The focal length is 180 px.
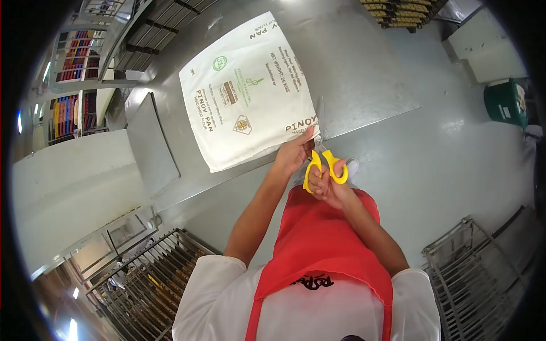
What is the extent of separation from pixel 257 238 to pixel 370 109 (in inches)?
17.80

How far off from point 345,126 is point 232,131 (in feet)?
1.122

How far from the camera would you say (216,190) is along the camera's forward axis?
1.554 metres

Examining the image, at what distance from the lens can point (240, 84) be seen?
46.9 cm

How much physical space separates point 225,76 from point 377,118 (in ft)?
1.577

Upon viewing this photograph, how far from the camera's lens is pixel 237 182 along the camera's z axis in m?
1.416

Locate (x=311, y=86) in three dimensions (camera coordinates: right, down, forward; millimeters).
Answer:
(79, -255, 423)

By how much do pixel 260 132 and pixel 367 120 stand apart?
0.308 m

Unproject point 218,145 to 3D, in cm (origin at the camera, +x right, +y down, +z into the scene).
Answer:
(-21.3, -11.7, 54.9)

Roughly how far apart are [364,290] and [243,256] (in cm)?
29.6

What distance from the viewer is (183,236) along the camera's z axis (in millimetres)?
2257

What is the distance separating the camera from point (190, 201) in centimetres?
188.7

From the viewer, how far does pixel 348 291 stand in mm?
198

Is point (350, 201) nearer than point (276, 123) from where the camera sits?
Yes

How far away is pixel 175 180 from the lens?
67.7 cm

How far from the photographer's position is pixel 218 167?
1.801 ft

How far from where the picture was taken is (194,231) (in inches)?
89.46

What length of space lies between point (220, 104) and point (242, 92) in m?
0.088

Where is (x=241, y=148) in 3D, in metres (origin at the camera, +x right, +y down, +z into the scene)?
(-0.126, -0.100, 0.527)
